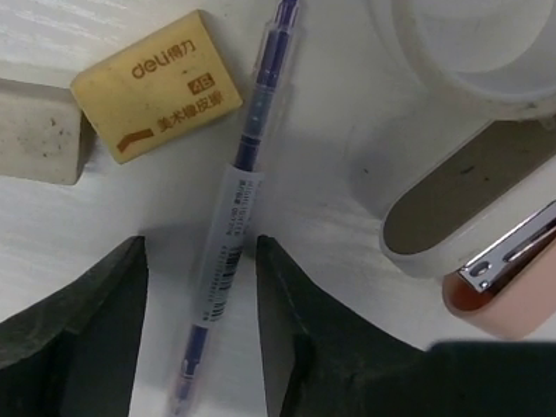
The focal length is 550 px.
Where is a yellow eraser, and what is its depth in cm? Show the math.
Pixel: (157, 104)
Opposite edges: (90, 120), (221, 57)
Size in pixels = sqrt((221 - 90)^2 + (120 - 57)^2) = 145 px
Actual size: about 3.2 cm
Distance from the camera = focal length * actual size / size in pixels = 550 * 3.2 / 145 = 12.1 cm
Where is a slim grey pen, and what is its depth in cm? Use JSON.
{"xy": [256, 136], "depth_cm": 13.4}
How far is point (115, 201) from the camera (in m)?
0.143
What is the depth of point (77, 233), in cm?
14.7
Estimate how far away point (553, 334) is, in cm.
16.4
